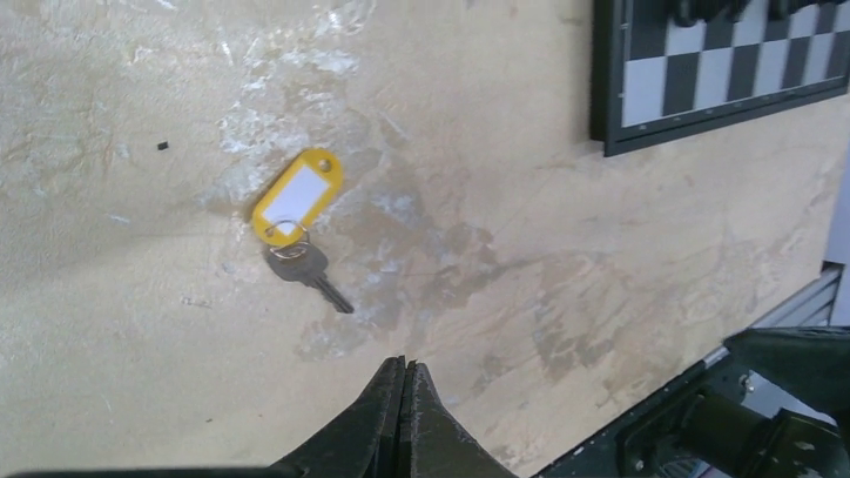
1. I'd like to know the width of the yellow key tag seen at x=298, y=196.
0.022 metres
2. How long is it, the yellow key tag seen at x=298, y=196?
0.049 metres
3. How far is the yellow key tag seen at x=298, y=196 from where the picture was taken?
0.218 metres
